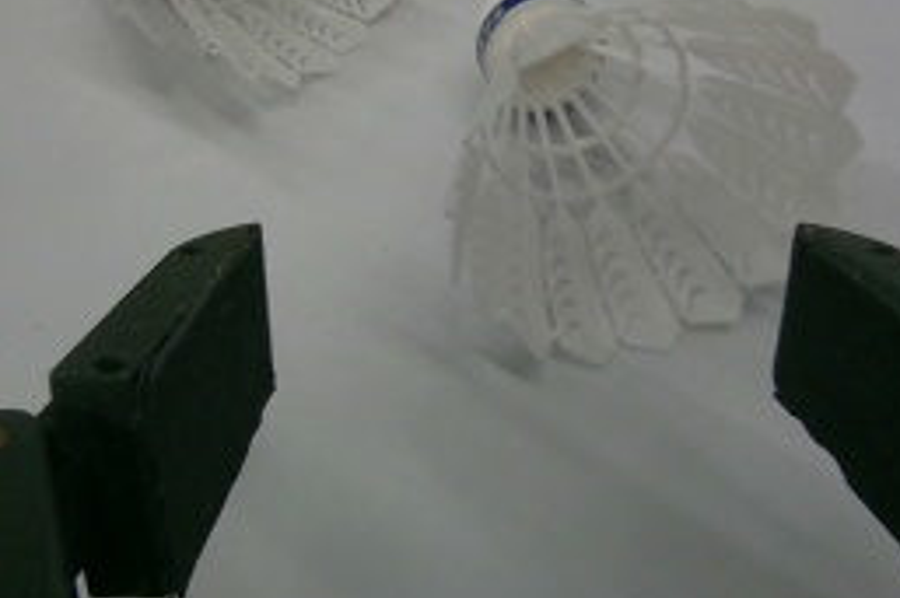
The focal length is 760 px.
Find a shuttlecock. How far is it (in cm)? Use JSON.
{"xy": [663, 141], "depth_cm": 15.8}
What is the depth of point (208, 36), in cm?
17.5
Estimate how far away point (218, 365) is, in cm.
8.0
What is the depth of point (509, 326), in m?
0.136
